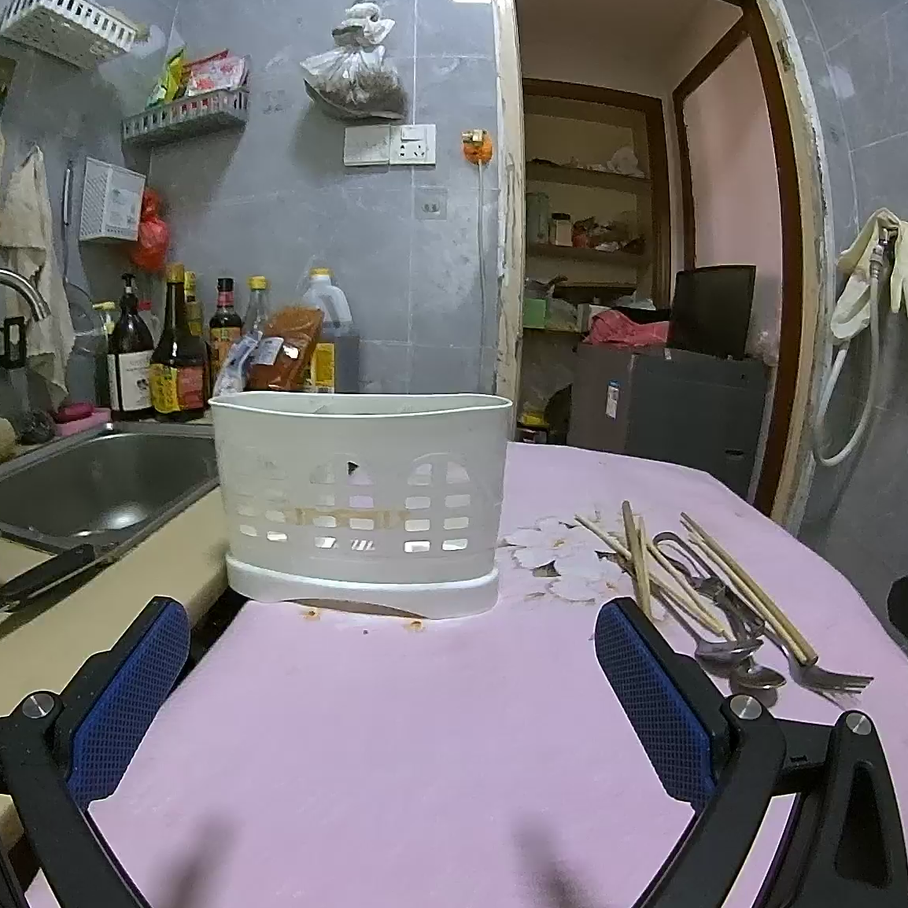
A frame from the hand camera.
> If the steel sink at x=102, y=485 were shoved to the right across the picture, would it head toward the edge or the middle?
the middle
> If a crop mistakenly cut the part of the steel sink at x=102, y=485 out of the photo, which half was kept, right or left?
right
